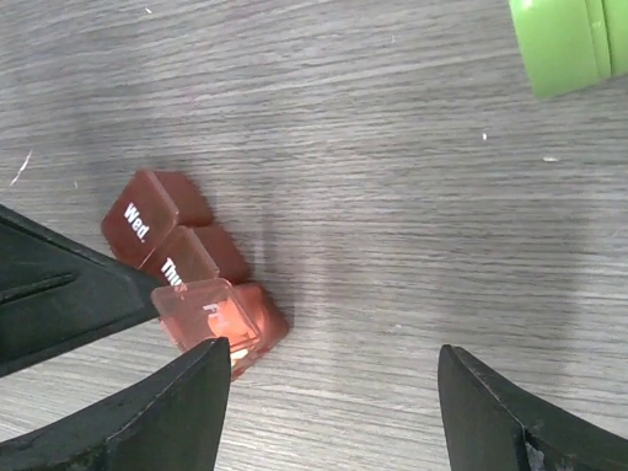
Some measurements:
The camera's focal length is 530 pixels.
Ignoring sideways offset, the green-lidded bottle is ahead of the fingertips along the approach axis by 1.8 inches.
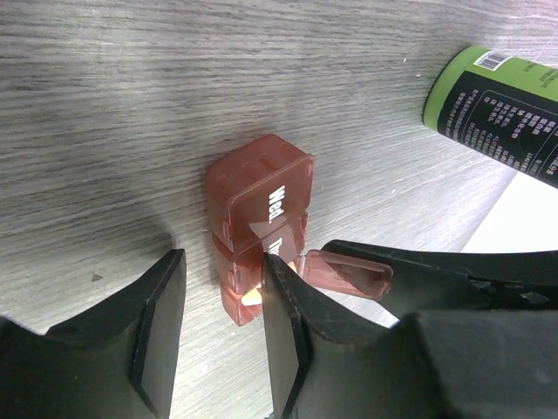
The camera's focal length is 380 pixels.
Ignoring sideways offset, the green-lidded bottle is ahead of the fingertips along the approach axis by 2.9 inches.
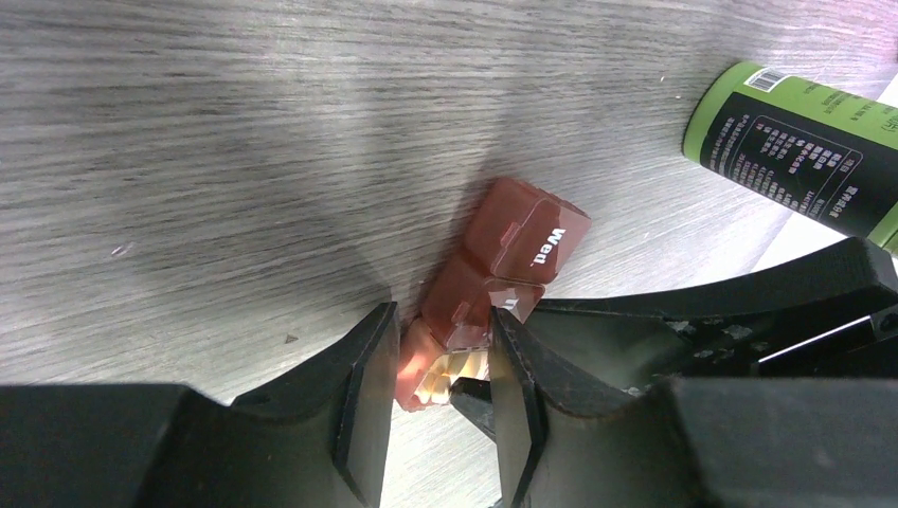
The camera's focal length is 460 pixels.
Ignoring sideways offset, the green-lidded bottle is ahead of the fingertips along the approach axis by 2.8 inches.
